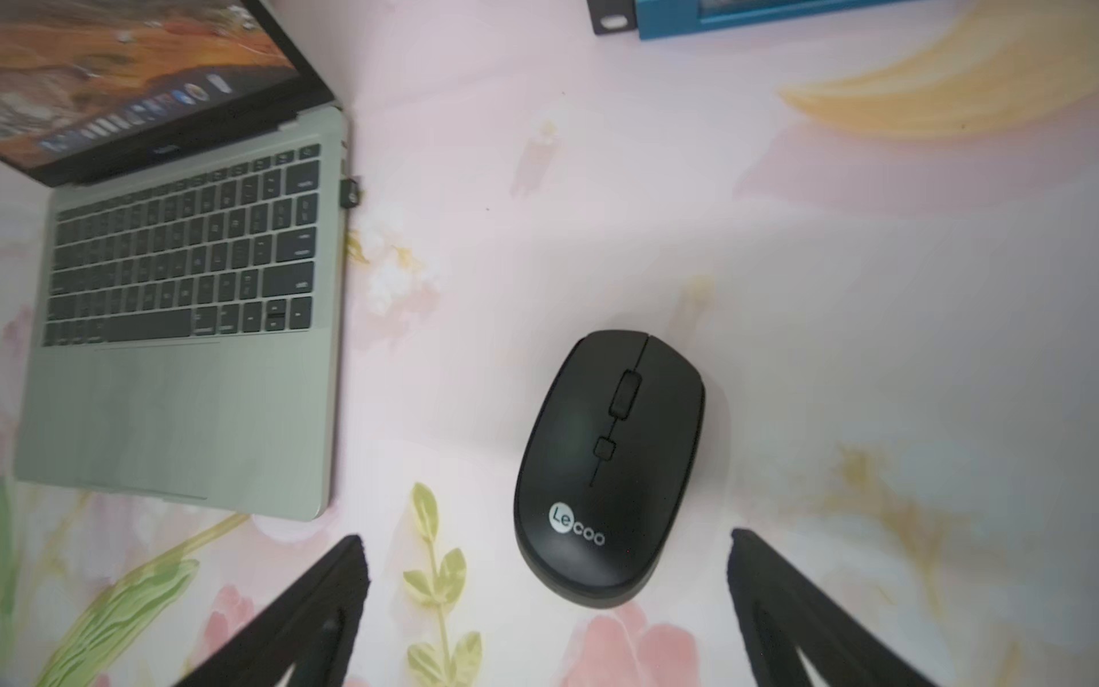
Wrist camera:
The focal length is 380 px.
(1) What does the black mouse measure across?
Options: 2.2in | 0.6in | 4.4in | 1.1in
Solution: 2.2in
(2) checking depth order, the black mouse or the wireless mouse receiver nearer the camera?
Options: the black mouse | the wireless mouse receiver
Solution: the black mouse
